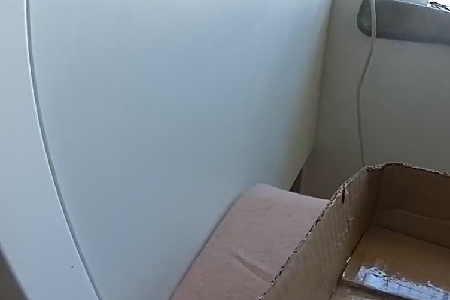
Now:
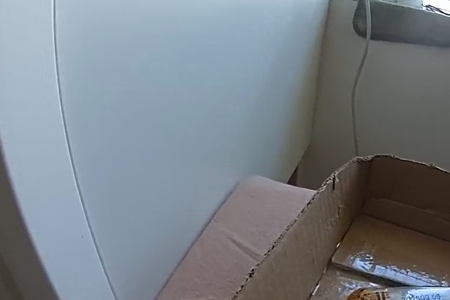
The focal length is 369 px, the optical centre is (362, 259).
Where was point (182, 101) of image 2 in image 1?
[178, 109]
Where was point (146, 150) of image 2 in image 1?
[140, 165]
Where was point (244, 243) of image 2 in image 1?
[249, 259]
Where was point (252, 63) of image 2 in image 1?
[254, 66]
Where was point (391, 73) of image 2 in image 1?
[397, 74]
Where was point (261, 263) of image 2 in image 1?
[267, 291]
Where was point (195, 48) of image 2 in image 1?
[192, 52]
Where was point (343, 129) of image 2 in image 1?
[348, 131]
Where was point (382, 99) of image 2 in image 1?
[388, 99]
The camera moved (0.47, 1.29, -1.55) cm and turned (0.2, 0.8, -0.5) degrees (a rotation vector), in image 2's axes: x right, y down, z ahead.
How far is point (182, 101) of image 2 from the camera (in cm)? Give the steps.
Same point in image 1: (178, 109)
Lens distortion: too large to triangulate
Depth ≈ 21.4 cm
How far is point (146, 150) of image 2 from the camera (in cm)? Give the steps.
Same point in image 1: (140, 165)
Lens distortion: too large to triangulate
Depth ≈ 18.8 cm
